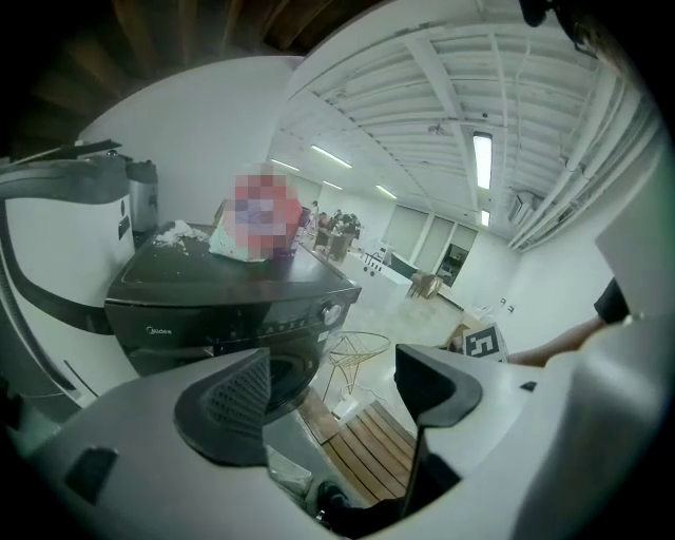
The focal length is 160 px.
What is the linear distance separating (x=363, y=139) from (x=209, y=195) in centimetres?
274.4

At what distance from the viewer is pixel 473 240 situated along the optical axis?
149.34 inches

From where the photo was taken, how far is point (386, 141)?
2.254m

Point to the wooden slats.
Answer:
[364, 448]

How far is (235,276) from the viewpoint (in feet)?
1.048

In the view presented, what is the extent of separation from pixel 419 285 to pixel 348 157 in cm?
375.6

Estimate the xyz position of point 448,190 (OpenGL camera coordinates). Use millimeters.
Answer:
(2642, 1847, -2905)

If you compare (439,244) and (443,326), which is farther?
(439,244)

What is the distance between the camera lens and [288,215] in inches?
16.60

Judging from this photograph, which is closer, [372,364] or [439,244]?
[372,364]

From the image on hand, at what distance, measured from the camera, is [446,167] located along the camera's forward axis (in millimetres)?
2135

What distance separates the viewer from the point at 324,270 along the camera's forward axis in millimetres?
527

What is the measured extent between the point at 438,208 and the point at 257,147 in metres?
5.095

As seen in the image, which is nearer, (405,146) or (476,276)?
(405,146)

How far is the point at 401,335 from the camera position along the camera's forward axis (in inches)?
88.06

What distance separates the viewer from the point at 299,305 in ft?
1.125

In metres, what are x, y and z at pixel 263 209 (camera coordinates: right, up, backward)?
(-0.182, 0.165, -0.386)

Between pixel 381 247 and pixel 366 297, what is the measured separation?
2793mm
